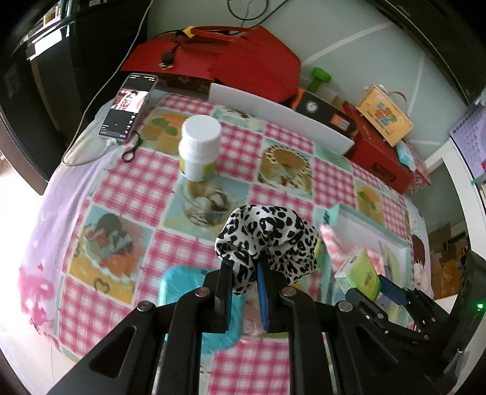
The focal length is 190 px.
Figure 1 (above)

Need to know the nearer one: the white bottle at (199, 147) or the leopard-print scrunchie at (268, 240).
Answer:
The leopard-print scrunchie.
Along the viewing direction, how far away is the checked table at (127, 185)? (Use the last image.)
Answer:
10.1 in, roughly.
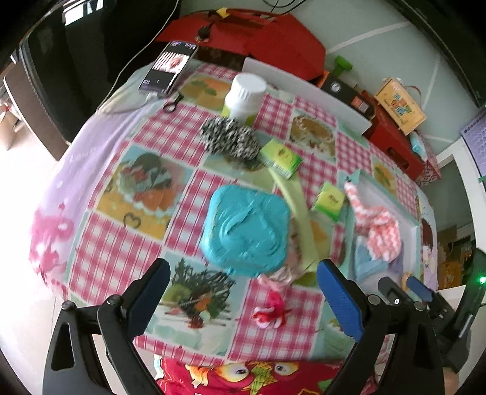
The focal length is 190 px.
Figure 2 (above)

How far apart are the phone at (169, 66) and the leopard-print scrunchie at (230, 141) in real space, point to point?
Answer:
9.7 in or so.
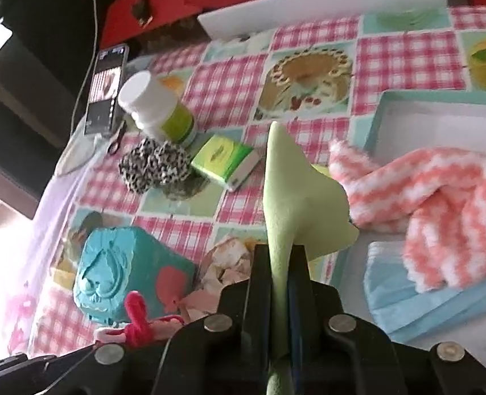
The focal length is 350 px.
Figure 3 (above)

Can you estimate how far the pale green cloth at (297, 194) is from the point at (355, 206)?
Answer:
Straight line: 5.1 in.
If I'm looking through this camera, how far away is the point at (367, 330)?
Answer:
Close to 3.0 in.
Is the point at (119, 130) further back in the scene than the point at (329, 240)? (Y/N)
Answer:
Y.
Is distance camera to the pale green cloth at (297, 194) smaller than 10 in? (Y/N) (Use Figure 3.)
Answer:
Y.
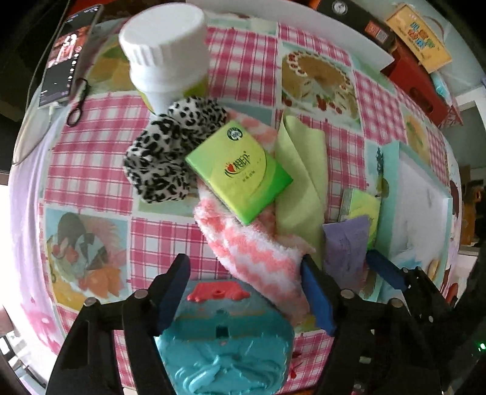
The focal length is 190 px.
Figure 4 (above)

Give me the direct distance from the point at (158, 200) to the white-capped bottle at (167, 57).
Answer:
About 3.6 in, straight-line.
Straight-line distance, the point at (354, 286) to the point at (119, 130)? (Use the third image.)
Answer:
Best guess: 16.6 in.
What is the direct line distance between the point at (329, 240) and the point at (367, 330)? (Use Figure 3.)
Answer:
2.5 in or so.
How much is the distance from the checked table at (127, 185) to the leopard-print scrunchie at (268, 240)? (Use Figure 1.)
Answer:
I'd say 9.9 in.
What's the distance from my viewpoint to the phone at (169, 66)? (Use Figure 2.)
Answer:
11.4 in or so.
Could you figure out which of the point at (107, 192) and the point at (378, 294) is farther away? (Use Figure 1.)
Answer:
The more distant is the point at (107, 192).
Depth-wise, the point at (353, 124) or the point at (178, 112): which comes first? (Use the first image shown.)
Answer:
The point at (178, 112) is closer to the camera.
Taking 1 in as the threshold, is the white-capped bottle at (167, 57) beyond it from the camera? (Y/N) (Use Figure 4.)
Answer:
Y.
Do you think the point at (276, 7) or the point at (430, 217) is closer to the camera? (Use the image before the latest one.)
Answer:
The point at (430, 217), by the look of it.
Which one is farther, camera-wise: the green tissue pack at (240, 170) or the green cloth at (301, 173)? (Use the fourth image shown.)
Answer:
The green cloth is deeper.
